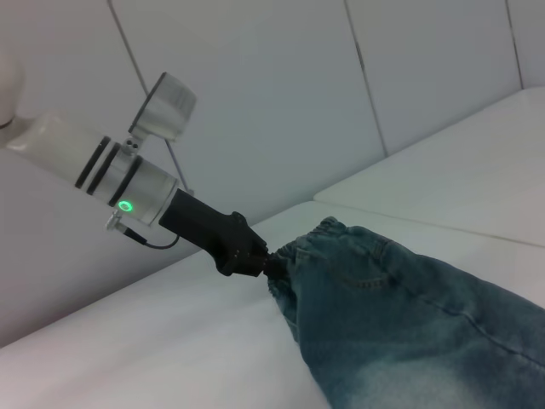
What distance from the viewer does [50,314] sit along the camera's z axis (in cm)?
83.5

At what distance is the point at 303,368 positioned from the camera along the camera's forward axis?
0.473 m

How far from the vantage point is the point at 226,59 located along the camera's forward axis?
0.883 meters

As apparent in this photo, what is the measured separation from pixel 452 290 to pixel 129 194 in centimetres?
32.6

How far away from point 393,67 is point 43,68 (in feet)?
2.069

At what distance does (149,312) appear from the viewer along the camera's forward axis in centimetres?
71.7

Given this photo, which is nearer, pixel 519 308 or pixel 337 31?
pixel 519 308

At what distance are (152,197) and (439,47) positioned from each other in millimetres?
763

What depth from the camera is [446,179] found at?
32.17 inches

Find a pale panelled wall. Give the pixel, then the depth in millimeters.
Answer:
(255, 93), 913 millimeters

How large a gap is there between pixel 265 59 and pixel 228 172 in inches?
8.24

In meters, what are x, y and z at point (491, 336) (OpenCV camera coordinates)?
(0.174, 0.106, 0.423)

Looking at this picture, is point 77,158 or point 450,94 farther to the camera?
point 450,94

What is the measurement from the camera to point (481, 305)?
1.497 ft

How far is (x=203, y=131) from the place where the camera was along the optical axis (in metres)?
0.883

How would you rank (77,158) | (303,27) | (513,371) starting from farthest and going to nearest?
(303,27), (77,158), (513,371)

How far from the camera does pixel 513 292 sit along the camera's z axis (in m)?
0.469

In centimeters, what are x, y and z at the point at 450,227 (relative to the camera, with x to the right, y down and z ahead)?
(21.5, 2.8, 64.5)
